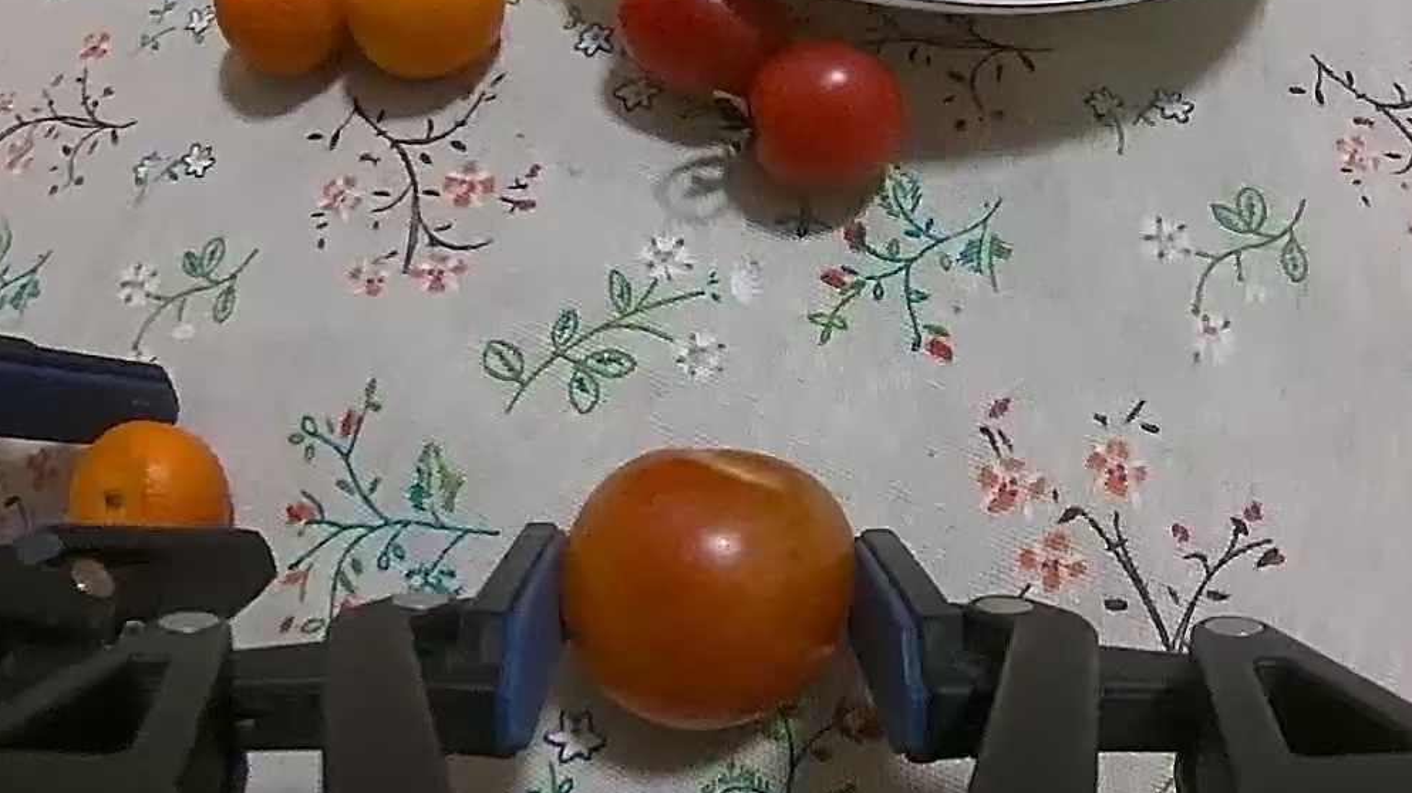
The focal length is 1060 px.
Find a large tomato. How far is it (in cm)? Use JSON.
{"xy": [704, 580], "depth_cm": 12.0}
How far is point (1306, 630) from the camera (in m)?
0.15
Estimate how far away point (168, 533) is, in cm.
15.5
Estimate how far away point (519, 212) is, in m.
0.21
